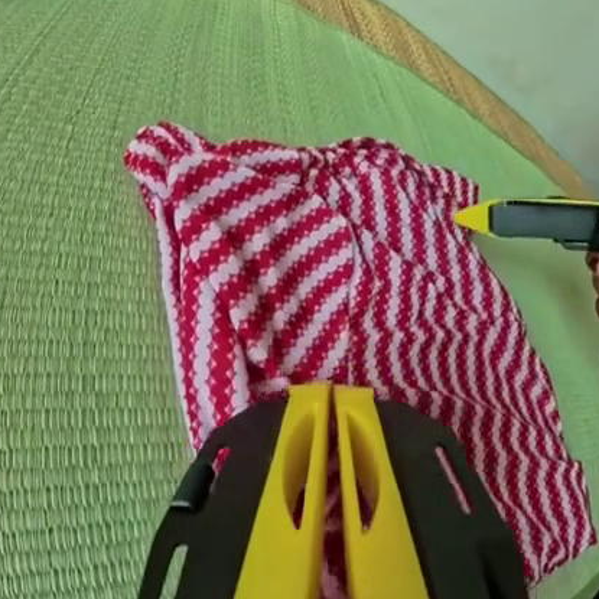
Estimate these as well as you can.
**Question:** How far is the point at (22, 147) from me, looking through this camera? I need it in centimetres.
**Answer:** 26.7 cm

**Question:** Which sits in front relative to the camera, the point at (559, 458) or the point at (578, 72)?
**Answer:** the point at (559, 458)

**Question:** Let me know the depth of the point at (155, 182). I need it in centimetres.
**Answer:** 28.3 cm

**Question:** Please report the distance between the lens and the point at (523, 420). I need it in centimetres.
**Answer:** 34.2 cm

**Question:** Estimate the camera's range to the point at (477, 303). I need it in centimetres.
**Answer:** 38.7 cm

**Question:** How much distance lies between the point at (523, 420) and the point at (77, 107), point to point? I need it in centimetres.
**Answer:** 49.1 cm

